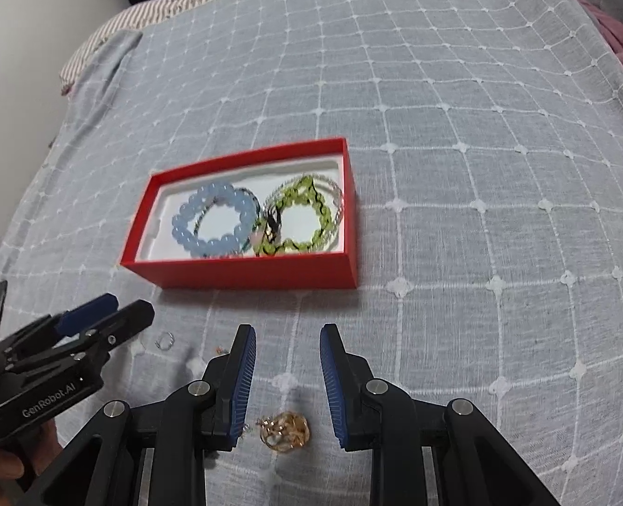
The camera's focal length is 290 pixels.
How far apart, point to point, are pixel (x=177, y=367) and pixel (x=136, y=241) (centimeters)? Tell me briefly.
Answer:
The actual distance between pixel (x=177, y=367) and pixel (x=136, y=241) is close to 11.2 cm.
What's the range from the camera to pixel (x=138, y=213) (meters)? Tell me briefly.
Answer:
From the viewpoint of this photo, pixel (x=138, y=213) is 0.217 m away.
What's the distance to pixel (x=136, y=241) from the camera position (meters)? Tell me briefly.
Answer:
Pixel (x=136, y=241) has a depth from the camera of 0.213 m.
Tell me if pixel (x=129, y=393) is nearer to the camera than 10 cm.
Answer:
no
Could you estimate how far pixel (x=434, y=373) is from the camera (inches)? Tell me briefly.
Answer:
In camera coordinates, pixel (x=434, y=373) has a depth of 6.2 in.
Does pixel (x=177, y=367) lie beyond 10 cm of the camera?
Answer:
yes
